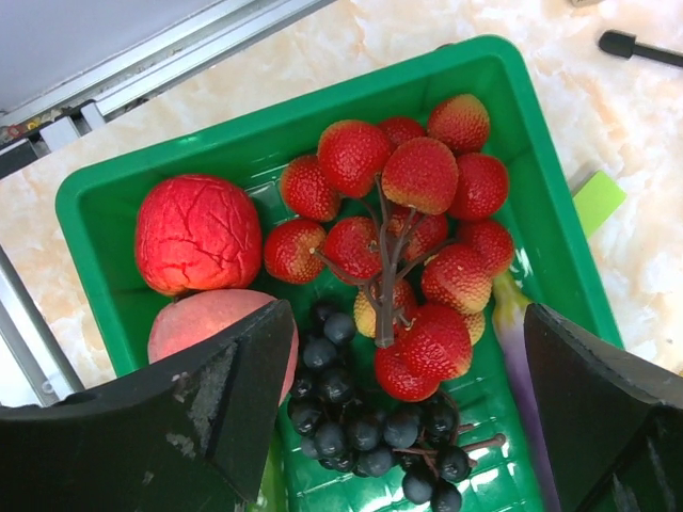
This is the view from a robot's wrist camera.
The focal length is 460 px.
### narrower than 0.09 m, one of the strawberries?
Yes

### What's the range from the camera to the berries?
0.236 m

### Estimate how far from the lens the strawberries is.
0.222 m

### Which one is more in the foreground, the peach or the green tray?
The peach

